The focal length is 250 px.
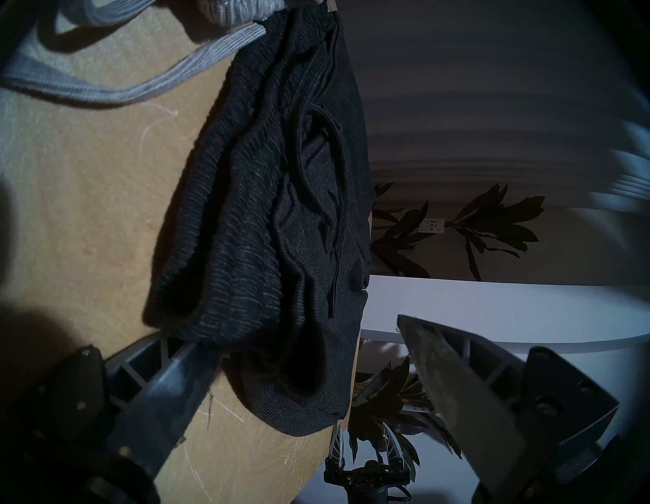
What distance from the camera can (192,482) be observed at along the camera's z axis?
0.311ft

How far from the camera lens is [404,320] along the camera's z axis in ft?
0.33

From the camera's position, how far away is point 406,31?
26.42 inches

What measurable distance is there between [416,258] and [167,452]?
4.584 ft

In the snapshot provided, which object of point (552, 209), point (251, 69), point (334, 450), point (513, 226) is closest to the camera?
point (251, 69)

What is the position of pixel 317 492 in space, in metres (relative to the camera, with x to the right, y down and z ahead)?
(-0.010, 1.345, 1.151)

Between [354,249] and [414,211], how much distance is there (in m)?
1.00

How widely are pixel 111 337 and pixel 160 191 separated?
0.170 ft

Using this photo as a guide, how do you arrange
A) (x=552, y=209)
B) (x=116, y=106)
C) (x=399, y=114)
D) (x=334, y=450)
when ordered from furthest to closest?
(x=552, y=209) > (x=399, y=114) > (x=334, y=450) > (x=116, y=106)

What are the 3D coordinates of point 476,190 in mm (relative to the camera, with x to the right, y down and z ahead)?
(879, -333, 1297)

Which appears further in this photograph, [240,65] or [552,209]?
[552,209]

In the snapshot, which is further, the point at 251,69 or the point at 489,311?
the point at 489,311

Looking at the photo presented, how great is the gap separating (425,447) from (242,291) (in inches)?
60.44

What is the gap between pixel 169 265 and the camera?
83mm

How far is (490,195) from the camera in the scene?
113.7 cm

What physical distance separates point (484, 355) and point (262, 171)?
112mm

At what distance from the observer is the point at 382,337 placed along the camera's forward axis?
3.342 feet

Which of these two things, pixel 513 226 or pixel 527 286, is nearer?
pixel 527 286

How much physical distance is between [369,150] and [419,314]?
0.79m

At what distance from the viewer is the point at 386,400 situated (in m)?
0.91

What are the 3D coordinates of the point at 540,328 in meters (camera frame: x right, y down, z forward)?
(0.753, 0.266, 0.716)

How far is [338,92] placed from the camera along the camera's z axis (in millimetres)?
239

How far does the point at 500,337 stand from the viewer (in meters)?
0.75
